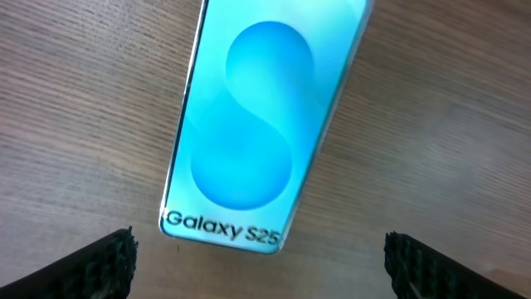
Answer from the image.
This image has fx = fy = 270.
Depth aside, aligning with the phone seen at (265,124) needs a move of 0.0 inches right and 1.0 inches up.
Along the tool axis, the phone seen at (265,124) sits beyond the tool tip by 2.1 inches.
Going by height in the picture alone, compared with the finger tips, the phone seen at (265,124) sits higher.
